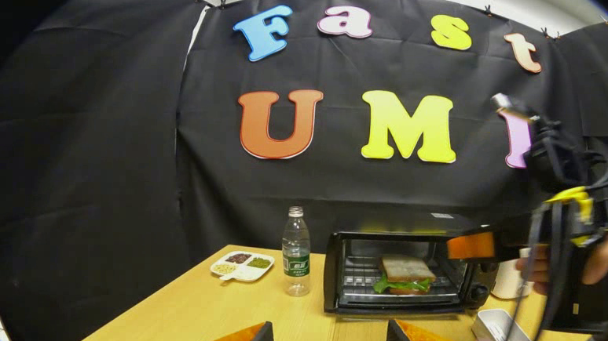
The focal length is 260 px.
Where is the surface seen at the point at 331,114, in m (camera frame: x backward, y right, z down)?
(-0.837, 0.089, -0.222)

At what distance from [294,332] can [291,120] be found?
72.1 centimetres

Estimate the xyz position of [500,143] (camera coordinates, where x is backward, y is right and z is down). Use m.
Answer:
(-0.694, 0.685, -0.155)

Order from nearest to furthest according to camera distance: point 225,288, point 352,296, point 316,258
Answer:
1. point 352,296
2. point 225,288
3. point 316,258

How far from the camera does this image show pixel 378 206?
0.779m

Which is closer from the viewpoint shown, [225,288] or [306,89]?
[225,288]

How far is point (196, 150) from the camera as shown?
0.861 meters

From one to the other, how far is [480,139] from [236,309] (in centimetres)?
92.1

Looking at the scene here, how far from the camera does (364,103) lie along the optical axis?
32.47 inches

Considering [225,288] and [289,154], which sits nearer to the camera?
[225,288]

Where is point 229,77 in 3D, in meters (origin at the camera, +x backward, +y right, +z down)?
(-0.874, -0.287, -0.415)

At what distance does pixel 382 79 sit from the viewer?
82.2 cm

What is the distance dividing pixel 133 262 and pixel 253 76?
828mm

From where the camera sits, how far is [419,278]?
37.7cm

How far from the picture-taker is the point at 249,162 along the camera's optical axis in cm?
85.8

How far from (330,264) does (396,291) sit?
0.468 ft

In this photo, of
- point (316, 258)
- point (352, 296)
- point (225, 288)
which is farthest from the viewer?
point (316, 258)

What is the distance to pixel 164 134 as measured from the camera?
0.780 m

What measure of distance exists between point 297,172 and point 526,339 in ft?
2.609

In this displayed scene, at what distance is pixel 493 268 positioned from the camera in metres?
0.309

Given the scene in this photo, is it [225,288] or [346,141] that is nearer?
[225,288]

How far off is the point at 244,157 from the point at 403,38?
802 mm

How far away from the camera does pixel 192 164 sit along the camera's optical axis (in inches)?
34.66
